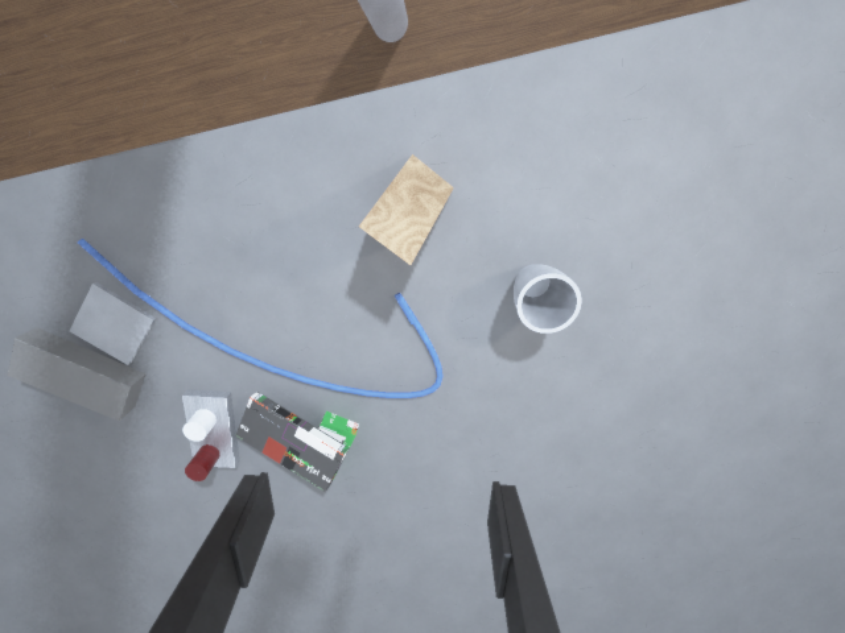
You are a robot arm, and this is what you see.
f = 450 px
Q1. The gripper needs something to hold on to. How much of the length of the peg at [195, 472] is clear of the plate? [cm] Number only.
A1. 3.2

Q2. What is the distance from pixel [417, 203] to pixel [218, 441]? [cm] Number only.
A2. 35.1

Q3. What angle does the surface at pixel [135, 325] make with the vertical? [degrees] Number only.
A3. 90

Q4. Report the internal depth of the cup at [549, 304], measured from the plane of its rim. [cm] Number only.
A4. 6.0

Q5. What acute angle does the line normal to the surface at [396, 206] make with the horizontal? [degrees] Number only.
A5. 30

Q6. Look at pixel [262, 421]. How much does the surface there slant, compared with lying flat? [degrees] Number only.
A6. 15

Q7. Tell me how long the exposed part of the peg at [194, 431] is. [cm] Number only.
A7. 2.4

